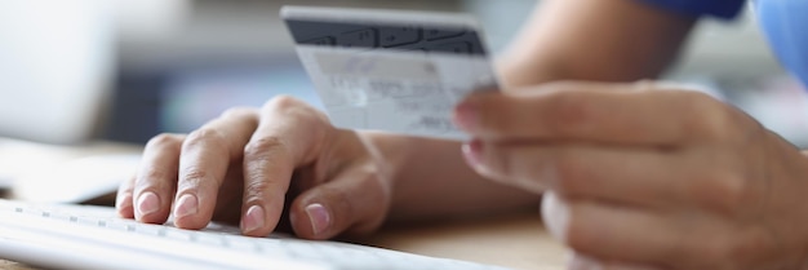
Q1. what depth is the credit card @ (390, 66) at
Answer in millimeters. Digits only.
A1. 755

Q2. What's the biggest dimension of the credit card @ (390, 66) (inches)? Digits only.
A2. 3.3

